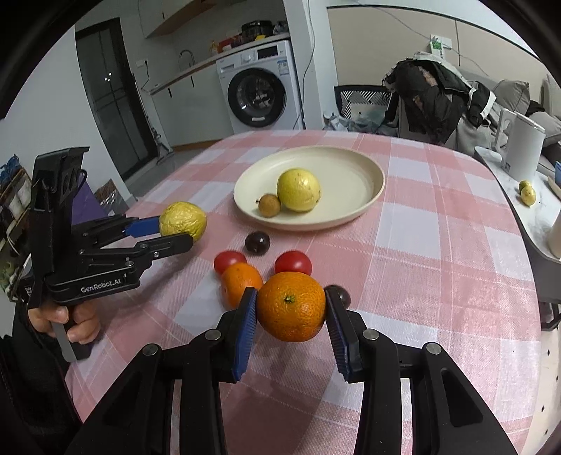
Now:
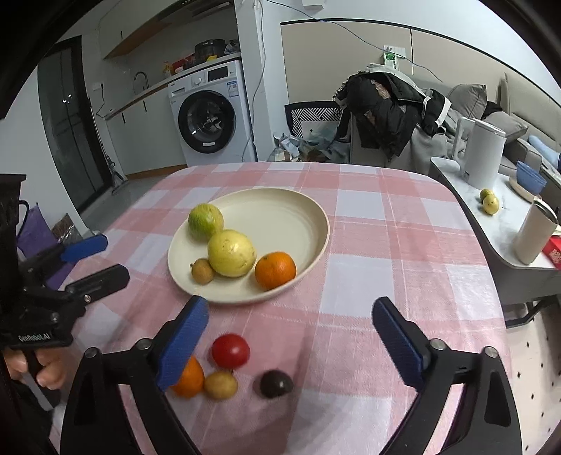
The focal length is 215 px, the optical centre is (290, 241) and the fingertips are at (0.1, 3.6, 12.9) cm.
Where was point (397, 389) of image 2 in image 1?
[442, 320]
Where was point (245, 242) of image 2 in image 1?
[313, 179]
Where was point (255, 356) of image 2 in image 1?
[315, 275]
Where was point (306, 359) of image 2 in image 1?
[363, 281]
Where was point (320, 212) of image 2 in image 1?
[376, 167]
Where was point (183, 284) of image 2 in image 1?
[251, 213]
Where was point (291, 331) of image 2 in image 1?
[350, 257]
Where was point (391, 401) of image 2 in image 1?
[437, 332]
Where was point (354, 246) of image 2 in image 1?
[405, 198]
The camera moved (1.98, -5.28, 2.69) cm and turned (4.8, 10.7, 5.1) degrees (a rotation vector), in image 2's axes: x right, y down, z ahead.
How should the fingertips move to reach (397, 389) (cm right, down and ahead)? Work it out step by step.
In image 1: (442, 320)
Lens distortion: too large to triangulate
Depth by eye ≈ 12.9 cm
Right of the camera ≈ 8.7 cm
Down from the camera ≈ 12.1 cm
From the fingertips = (right, down, depth) - fingertips = (8.7, 12.1, 12.9) - (0.1, 3.6, 12.9) = (8.6, 8.5, 0.0) cm
Is that point where the fingertips would close? no
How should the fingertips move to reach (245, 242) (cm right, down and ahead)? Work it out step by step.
In image 1: (313, 179)
Lens distortion: small
Without the rotation = (313, 179) rotated by (-4.8, -10.7, -5.1) degrees = (268, 198)
Disparity in y = 198 - 242 = -44 px
Pixels from centre = 198 - 241 = -43 px
Depth = (focal length × move down - pixels from centre × move ahead) / disparity = (215 × (-5.28) - (-43) × 2.69) / (-44) = (-1135.2 - (-115.67)) / (-44) = -1019.53 / (-44) = 23.2 cm
Right of the camera = (x - centre x) × depth / focal length = (245 - 290) × 23.2 / 215 = -4.9 cm
Down from the camera = (y - centre y) × depth / focal length = (242 - 241) × 23.2 / 215 = 0.1 cm
From the fingertips = (right, down, depth) - fingertips = (-4.9, 0.1, 23.2) - (0.1, 3.6, 12.9) = (-5.0, -3.5, 10.3) cm
Is that point where the fingertips would close? no
